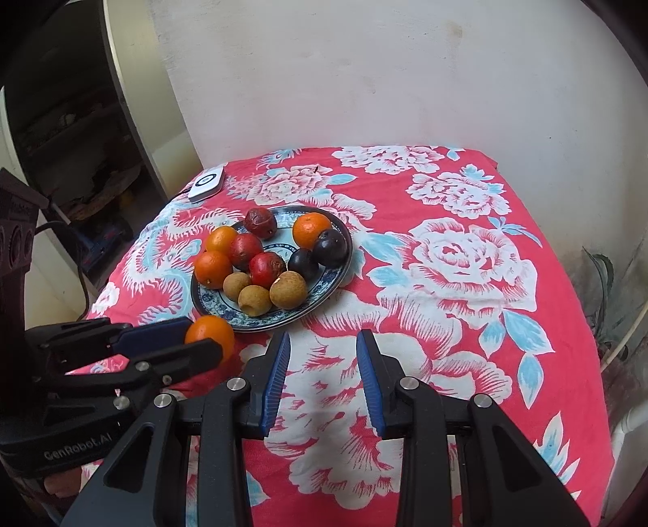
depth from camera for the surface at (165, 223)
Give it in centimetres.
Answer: I'd estimate 33.7 cm.
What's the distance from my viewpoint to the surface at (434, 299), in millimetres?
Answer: Roughly 167 mm from the viewpoint.
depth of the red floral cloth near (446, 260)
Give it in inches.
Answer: 7.6 in from the camera.
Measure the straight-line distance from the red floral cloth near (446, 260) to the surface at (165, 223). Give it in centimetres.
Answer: Roughly 39.3 cm.
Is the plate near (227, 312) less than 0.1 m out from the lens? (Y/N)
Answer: N
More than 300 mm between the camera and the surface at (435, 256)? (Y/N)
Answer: N
